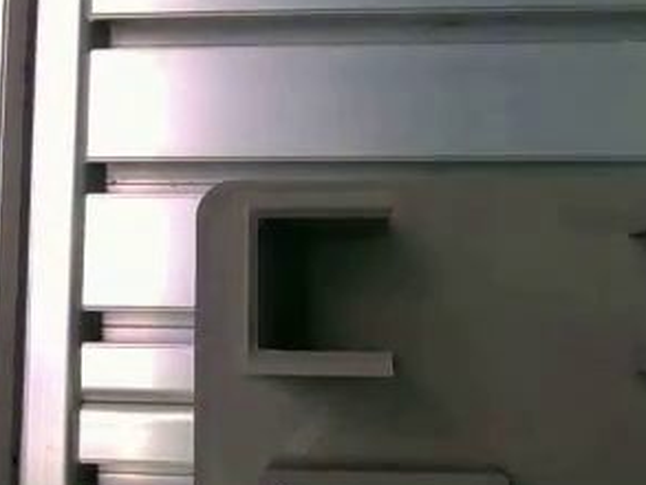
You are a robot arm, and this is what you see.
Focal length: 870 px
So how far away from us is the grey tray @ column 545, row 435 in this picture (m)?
0.216 meters
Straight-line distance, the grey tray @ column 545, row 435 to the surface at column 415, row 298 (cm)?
4.5 centimeters
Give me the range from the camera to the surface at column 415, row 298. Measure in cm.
21.9 centimeters
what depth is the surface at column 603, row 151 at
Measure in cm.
22.8 centimeters
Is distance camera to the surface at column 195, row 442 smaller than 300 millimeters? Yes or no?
Yes
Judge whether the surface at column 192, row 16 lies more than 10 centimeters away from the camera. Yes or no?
Yes
